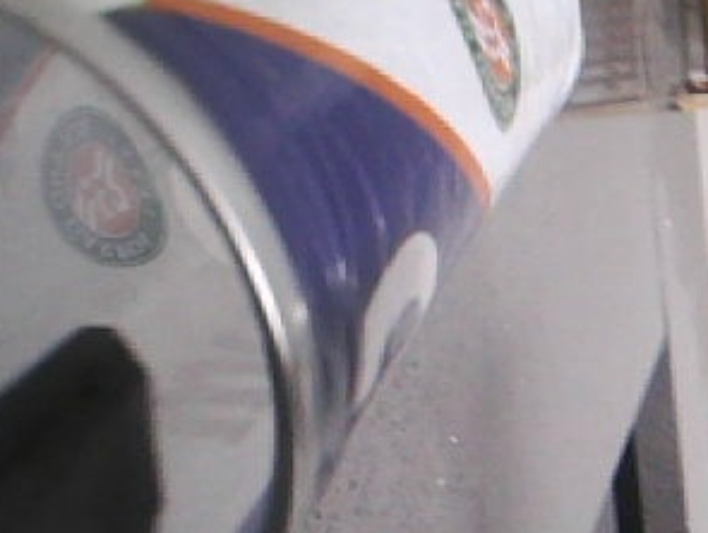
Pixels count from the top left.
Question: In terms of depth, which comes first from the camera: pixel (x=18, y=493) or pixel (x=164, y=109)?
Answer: pixel (x=18, y=493)

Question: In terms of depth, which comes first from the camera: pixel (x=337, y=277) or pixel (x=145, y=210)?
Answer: pixel (x=337, y=277)

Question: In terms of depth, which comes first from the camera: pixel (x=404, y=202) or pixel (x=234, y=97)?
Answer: pixel (x=234, y=97)

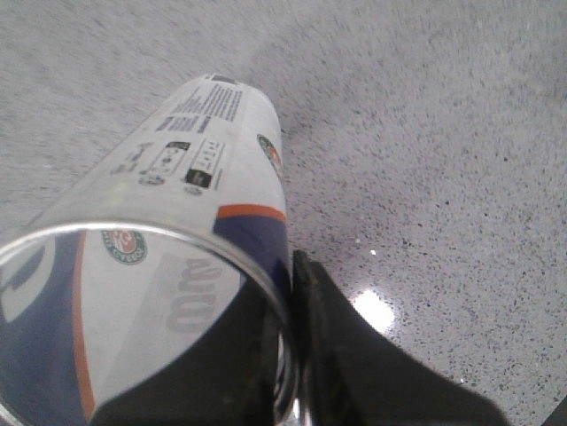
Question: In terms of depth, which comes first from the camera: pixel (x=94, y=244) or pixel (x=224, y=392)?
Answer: pixel (x=224, y=392)

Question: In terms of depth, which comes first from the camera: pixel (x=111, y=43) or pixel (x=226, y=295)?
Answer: pixel (x=226, y=295)

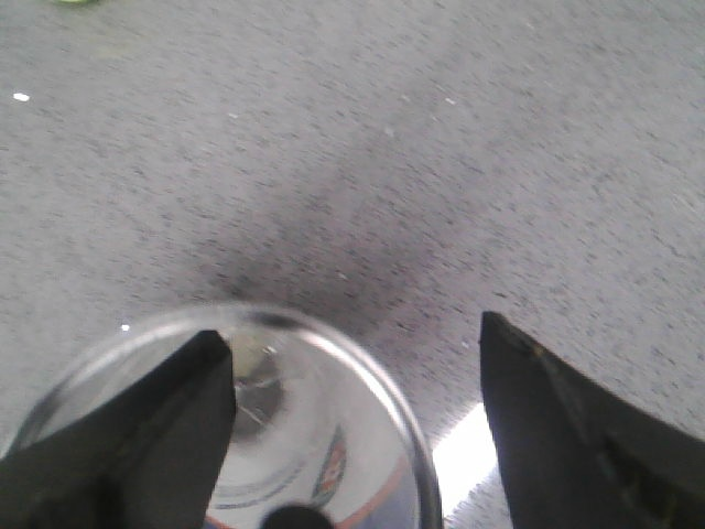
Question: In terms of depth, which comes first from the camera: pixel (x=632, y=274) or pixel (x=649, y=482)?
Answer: pixel (x=649, y=482)

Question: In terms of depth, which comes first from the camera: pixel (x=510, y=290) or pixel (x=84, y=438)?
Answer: pixel (x=84, y=438)

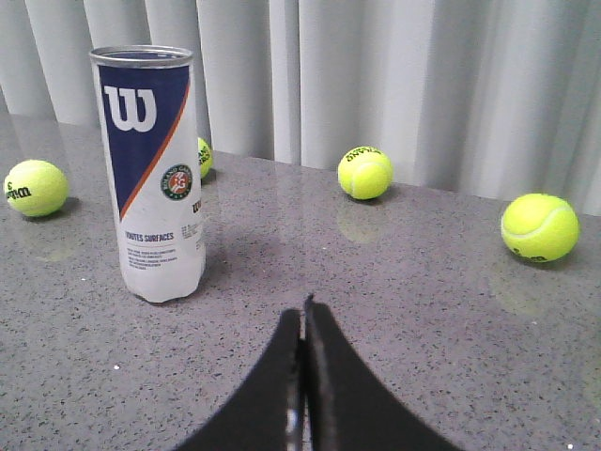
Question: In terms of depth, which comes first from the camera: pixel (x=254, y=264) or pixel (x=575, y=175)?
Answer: pixel (x=254, y=264)

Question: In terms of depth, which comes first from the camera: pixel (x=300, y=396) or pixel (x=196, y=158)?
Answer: pixel (x=300, y=396)

